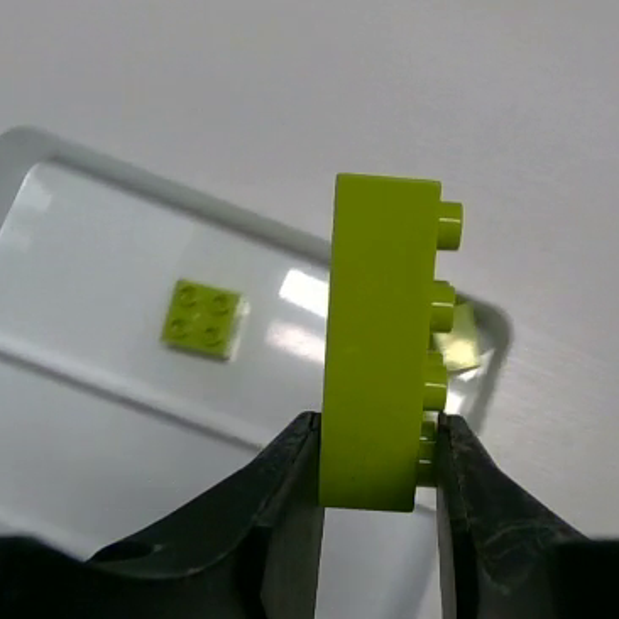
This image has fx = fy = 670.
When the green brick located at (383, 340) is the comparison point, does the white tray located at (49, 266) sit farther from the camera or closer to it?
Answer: farther
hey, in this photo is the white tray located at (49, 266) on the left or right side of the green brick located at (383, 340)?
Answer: left
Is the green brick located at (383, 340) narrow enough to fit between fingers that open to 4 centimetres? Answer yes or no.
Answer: Yes.
